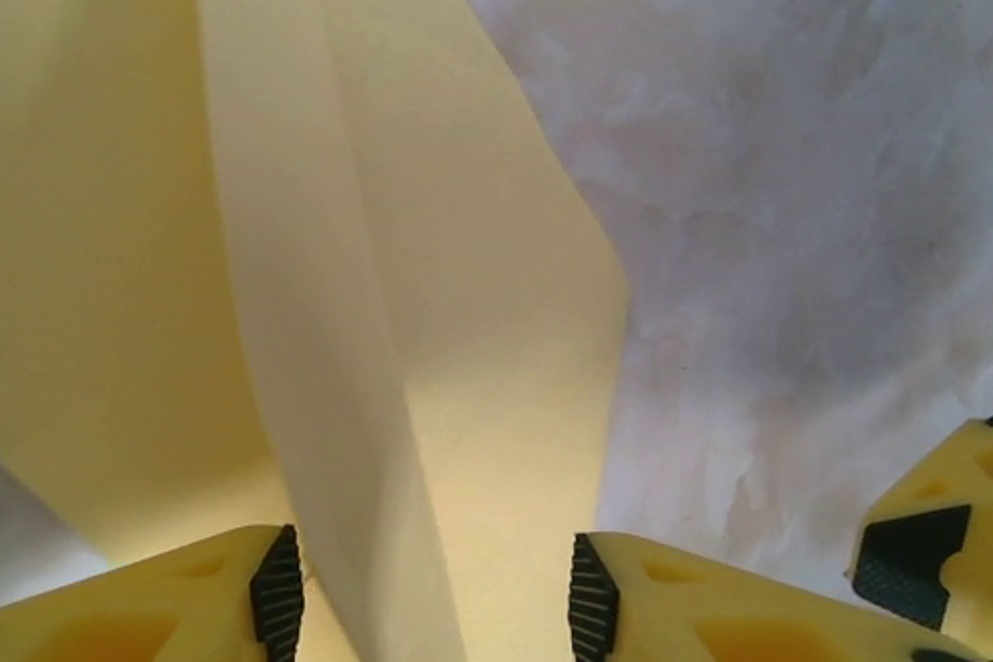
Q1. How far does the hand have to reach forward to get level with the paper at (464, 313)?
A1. 5 cm

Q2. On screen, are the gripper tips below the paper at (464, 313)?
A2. yes

